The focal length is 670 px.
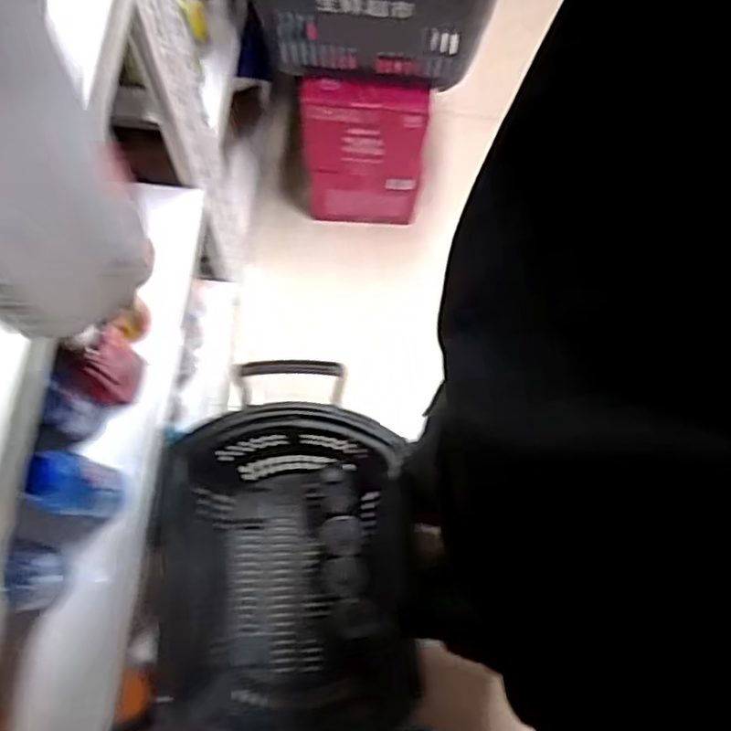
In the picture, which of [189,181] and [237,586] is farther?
[237,586]

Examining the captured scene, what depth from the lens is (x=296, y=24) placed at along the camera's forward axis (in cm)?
114.7

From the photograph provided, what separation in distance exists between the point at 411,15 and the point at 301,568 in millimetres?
998

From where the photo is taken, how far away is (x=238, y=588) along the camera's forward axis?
126.9 centimetres

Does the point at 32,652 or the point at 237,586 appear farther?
the point at 237,586

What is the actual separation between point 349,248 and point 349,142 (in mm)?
385

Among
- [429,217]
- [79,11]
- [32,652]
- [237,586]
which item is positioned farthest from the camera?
[429,217]

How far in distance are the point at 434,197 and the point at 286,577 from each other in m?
0.953

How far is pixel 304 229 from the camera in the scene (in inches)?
61.29

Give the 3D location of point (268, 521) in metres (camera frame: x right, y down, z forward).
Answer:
(-0.191, 0.305, 1.311)

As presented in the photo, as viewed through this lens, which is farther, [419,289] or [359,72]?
[419,289]

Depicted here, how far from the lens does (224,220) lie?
1.258 m

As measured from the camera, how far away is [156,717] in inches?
36.86

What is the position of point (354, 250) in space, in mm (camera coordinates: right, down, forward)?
(-28, -279, 1630)

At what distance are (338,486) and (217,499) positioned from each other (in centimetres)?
24.8

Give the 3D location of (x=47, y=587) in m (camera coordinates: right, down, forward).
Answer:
(-0.387, 0.271, 0.814)

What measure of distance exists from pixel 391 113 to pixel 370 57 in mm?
107

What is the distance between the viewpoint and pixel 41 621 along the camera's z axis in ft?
2.683

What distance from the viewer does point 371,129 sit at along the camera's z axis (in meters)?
1.237

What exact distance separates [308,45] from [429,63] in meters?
0.206

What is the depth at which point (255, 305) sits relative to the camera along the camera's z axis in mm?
1489

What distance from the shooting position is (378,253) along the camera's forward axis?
1.658 meters

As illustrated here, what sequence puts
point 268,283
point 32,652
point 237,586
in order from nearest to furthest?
point 32,652
point 237,586
point 268,283
